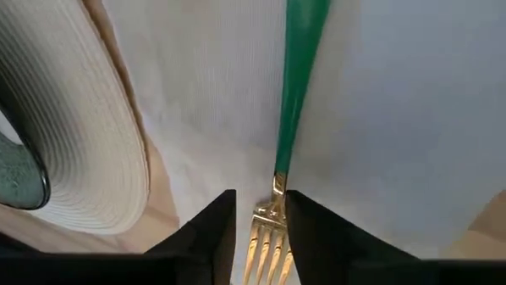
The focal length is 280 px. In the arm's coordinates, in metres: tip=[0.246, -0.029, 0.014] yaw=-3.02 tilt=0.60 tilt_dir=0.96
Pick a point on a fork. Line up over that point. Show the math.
Fork: at (290, 110)
Where the gripper would land: (272, 185)
Offset right in the picture ≈ 0.003 m
Offset up in the picture ≈ 0.038 m
Picture right, in the arm's axes = (cos(yaw), sin(yaw)) = (cos(-3.02), sin(-3.02)) = (-0.993, -0.121)
Picture up, in the arm's axes = (-sin(yaw), cos(yaw)) = (0.121, -0.993)
Move = offset right × picture right + offset up × picture up = 0.003 × (-0.993, -0.121) + 0.038 × (0.121, -0.993) = (0.002, -0.038) m
New position = tip + move = (0.246, -0.029) + (0.002, -0.038) = (0.248, -0.067) m
Length of the move = √(0.002² + (-0.038)²) = 0.038 m
Lined up before the move (within 0.02 m)? 0.038 ≥ 0.02, so no
